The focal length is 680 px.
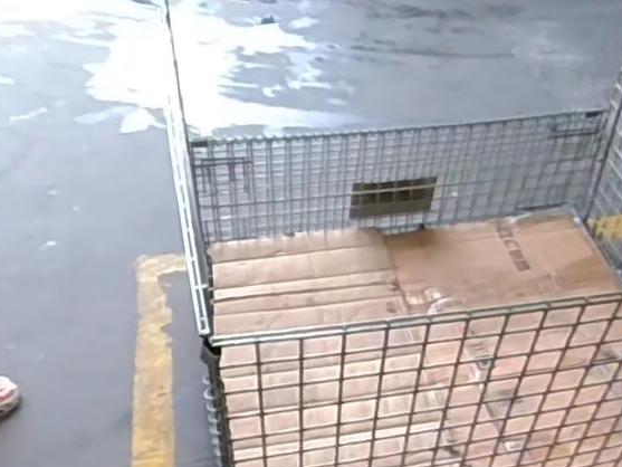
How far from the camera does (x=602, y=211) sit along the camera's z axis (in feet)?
6.448

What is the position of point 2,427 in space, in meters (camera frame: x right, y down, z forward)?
(-0.745, 0.475, 1.681)

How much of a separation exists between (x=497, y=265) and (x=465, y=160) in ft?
1.043

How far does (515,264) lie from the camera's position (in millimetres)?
1930

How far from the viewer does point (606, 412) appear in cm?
102.5

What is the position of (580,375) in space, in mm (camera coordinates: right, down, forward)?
(377, 199, 923)

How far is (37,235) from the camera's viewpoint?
87.67 inches

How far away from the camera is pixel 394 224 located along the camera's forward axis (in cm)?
204.3

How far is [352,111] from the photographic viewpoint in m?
2.739

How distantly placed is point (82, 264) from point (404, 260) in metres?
1.013

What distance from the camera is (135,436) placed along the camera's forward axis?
5.344 feet

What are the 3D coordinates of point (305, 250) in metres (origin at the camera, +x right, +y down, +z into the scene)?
(-0.011, 0.052, 1.940)

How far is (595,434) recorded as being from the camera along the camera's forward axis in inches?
41.88

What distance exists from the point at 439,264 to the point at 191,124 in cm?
132.7

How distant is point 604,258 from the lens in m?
1.938

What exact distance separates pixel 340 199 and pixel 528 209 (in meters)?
0.622
